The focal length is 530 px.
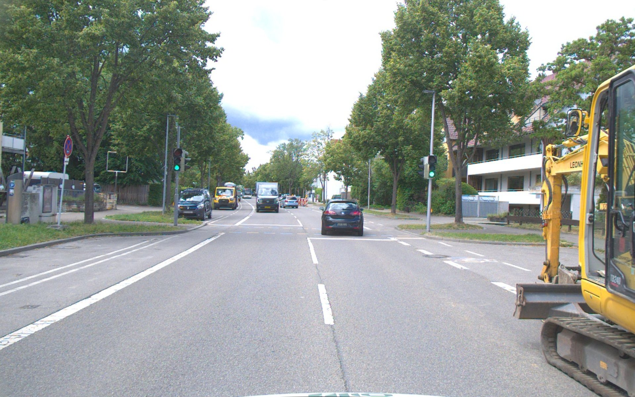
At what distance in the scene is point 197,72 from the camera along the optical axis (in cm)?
1971

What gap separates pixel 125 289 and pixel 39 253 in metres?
5.95

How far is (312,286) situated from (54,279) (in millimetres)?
4609

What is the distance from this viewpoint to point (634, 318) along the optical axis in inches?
155

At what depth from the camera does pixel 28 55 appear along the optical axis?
1580 centimetres

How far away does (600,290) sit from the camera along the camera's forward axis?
4528 mm

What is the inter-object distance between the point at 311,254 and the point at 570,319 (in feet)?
32.0

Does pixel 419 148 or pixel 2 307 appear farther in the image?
pixel 419 148

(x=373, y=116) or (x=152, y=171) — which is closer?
(x=373, y=116)

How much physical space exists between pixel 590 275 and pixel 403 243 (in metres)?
13.9

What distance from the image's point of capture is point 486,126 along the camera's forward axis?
2902 cm

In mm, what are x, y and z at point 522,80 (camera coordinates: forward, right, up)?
(25034, 9381, 5125)

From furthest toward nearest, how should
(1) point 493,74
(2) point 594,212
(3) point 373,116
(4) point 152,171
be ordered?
(4) point 152,171, (3) point 373,116, (1) point 493,74, (2) point 594,212

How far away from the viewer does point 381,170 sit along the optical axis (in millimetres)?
53524

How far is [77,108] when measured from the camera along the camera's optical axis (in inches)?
832

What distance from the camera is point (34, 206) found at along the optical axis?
18092mm

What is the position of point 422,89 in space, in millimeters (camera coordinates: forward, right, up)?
(26835, 5003, 5079)

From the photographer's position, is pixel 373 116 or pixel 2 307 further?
pixel 373 116

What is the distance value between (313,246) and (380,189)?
167 feet

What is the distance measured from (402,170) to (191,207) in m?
20.3

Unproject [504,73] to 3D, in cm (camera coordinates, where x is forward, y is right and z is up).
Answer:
(2449, 834, 530)

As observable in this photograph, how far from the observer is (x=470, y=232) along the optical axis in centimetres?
2401

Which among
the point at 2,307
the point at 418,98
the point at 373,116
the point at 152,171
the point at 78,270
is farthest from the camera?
the point at 152,171
